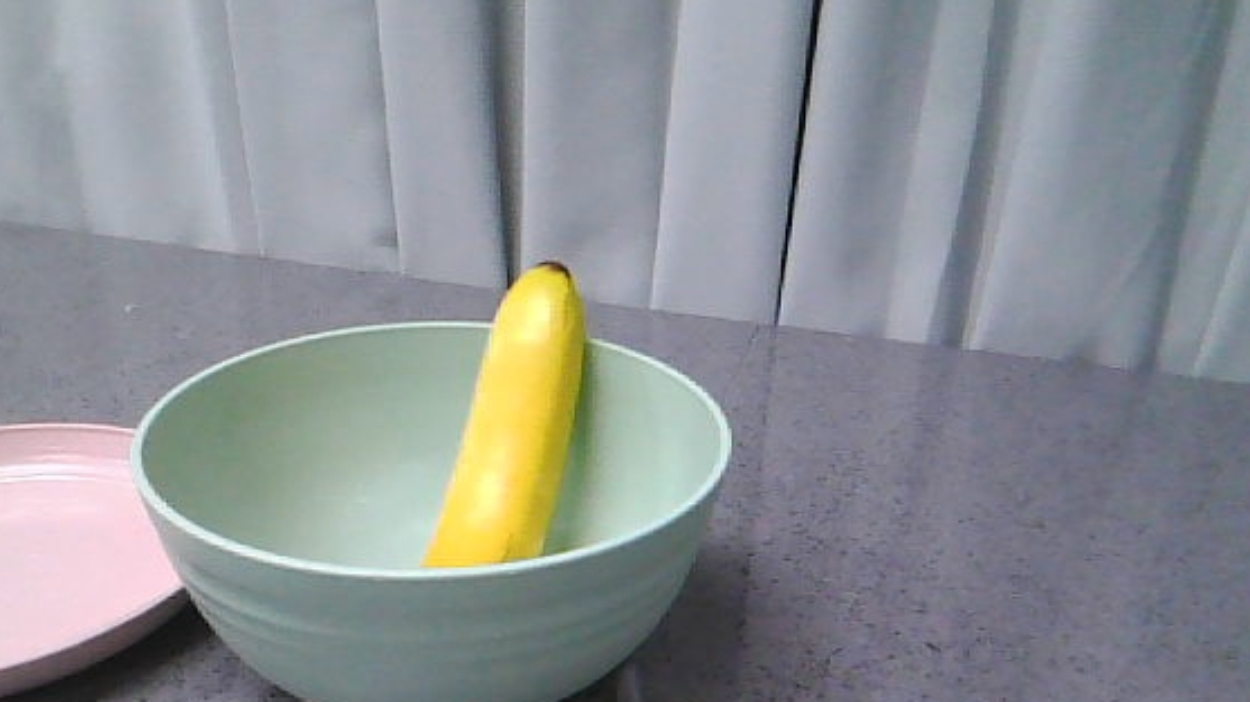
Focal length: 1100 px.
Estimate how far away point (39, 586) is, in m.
0.447
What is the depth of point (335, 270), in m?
0.844
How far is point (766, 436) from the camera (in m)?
0.611
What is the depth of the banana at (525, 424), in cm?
42.5
